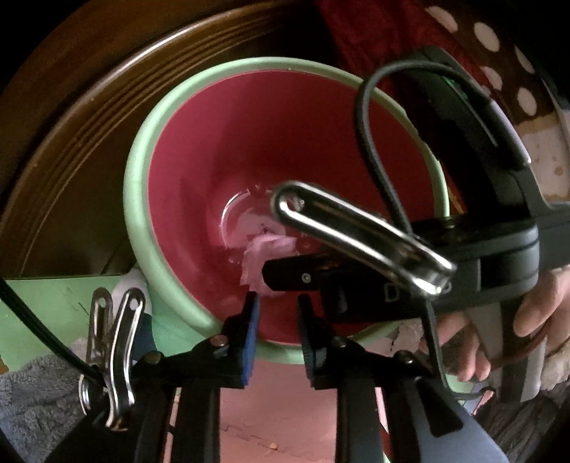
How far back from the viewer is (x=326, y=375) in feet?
0.208

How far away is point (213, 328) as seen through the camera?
0.096 m

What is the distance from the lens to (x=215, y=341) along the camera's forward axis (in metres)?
0.074

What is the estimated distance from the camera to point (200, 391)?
5.0 cm

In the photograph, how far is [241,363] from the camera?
0.215 ft

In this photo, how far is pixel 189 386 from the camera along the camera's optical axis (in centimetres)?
5.1

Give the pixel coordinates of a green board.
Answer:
[46, 302]

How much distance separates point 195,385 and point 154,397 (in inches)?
0.57

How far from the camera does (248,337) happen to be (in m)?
0.081

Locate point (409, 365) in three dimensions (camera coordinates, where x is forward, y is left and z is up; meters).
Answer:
(0.060, -0.049, -0.046)

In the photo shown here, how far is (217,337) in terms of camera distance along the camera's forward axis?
0.077 m

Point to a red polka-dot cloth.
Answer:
(491, 39)

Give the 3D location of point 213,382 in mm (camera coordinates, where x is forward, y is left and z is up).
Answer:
(55, 19, -43)
